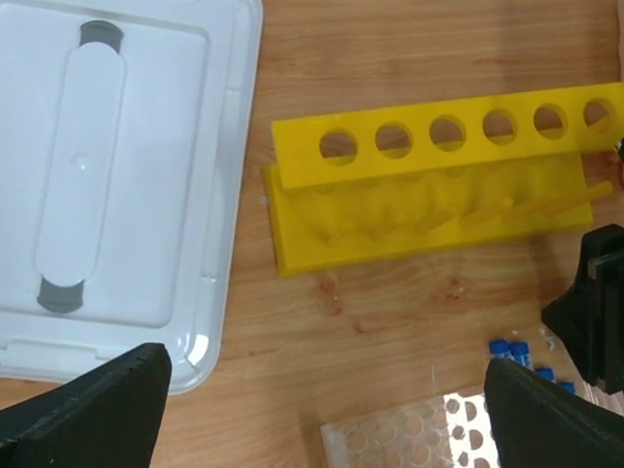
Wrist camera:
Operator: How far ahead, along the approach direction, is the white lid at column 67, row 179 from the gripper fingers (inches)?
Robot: Projected onto the approach axis, the distance from the fingertips to the white lid at column 67, row 179 comes to 8.3 in.
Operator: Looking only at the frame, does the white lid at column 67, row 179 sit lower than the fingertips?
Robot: No.
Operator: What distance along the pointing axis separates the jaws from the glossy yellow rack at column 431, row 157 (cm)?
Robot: In the gripper's forward direction, the gap from the tips to the glossy yellow rack at column 431, row 157 measures 17.7 cm.
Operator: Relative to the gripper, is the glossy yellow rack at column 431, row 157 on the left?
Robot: no
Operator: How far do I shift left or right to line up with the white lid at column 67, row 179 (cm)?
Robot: The sideways correction needed to align the end effector with the white lid at column 67, row 179 is 17.9 cm to the left.
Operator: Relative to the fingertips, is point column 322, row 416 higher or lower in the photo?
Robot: In the photo, point column 322, row 416 appears lower than the fingertips.
